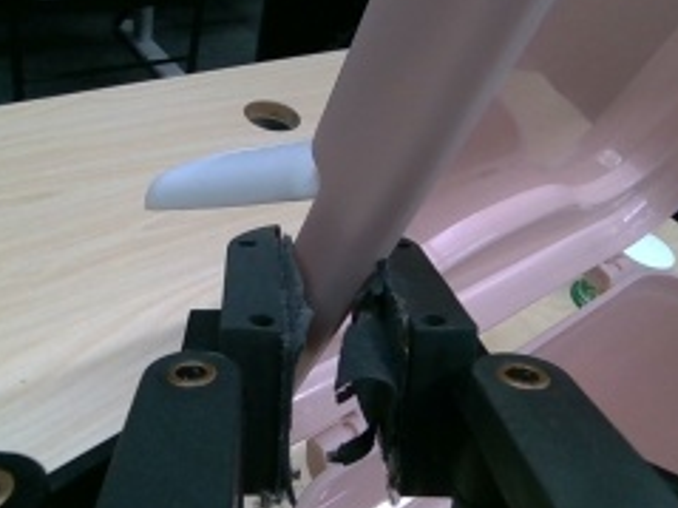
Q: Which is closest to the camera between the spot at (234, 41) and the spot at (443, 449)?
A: the spot at (443, 449)
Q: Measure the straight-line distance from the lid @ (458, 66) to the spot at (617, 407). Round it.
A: 27cm
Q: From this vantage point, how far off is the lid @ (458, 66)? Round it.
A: 8cm
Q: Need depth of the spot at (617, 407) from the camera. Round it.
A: 30cm
